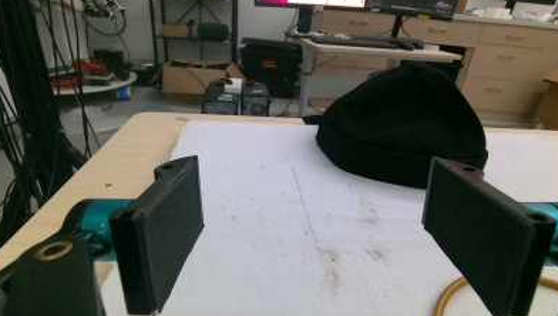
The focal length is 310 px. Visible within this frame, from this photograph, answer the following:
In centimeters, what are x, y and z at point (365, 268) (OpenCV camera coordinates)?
(6.1, 7.8, 21.6)

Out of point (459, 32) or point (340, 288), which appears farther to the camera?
point (459, 32)

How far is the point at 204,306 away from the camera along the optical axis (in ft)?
0.594

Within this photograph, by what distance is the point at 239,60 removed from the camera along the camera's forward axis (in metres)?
3.060

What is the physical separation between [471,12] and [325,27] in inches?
54.45

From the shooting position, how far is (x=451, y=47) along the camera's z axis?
265.7 cm

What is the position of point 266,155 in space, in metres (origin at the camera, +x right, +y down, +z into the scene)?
(-0.014, -0.002, 0.366)

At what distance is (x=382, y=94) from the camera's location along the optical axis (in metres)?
0.347

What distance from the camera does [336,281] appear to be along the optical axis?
204 millimetres

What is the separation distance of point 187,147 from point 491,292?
0.343m

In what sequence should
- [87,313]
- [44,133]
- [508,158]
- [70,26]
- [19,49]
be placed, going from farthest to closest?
[70,26] → [44,133] → [19,49] → [508,158] → [87,313]

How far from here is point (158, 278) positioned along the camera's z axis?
73 millimetres

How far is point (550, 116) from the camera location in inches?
101.93

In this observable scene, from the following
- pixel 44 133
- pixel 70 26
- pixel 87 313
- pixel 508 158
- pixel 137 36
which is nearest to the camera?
pixel 87 313

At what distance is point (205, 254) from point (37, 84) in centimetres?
112.4

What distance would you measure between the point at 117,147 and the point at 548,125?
335.9cm

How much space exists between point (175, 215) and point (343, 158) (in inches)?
10.93

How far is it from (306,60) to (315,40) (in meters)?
0.316

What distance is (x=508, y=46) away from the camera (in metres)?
2.602

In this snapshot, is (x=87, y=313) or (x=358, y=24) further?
(x=358, y=24)

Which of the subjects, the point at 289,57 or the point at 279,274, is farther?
the point at 289,57

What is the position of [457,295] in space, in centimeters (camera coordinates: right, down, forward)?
(11.7, 9.0, 19.8)

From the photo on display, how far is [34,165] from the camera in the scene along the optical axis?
1037mm
